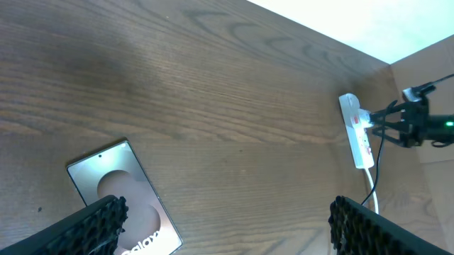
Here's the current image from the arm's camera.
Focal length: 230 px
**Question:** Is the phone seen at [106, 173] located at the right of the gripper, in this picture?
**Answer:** nope

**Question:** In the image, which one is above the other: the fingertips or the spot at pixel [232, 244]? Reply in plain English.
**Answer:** The fingertips appear above the spot at pixel [232, 244] in the image.

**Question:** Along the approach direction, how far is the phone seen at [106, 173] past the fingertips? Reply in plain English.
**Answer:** Moving straight along its axis, the tool tip reaches the level of the phone seen at [106, 173] after 16.2 cm.

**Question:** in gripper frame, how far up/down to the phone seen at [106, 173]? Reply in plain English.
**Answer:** In the end effector's frame, the vertical correction needed to align with the phone seen at [106, 173] is 10.6 cm down.

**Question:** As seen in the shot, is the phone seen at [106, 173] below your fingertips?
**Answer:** Nope.

